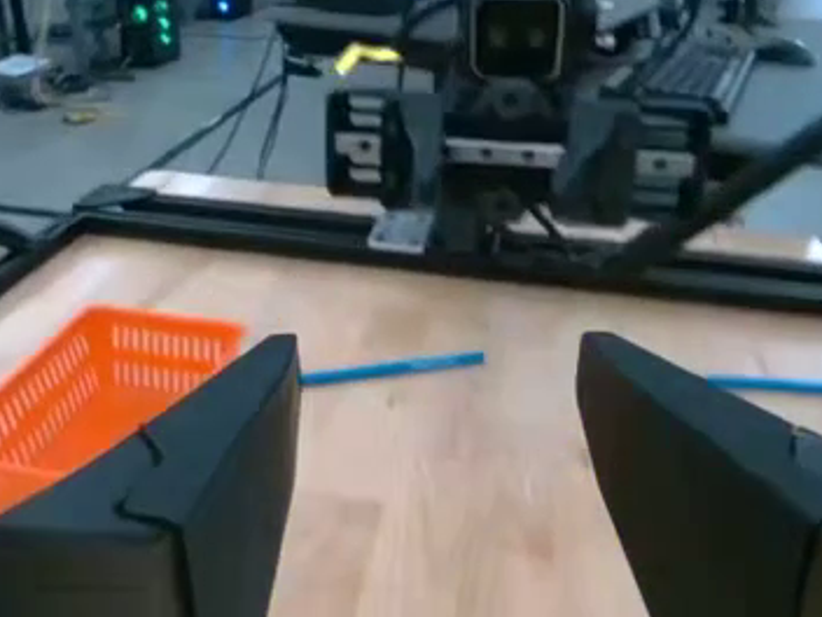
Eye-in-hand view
Work out how far left or right the blue pen at (456, 361) is from the claw.
A. left 46 millimeters
B. right 46 millimeters
Answer: B
What distance separates the orange tray at (129, 358) from the camera?
A. 1012 millimeters
B. 2055 millimeters
C. 498 millimeters
D. 4176 millimeters
Answer: C
Is the blue pen at (456, 361) beyond where the jaws end up after a 210 millimeters advance along their pointing direction?
A. Yes
B. No
Answer: A
Is the orange tray at (129, 358) left or right of the gripper, and by how much?
A. right 175 millimeters
B. left 175 millimeters
Answer: B
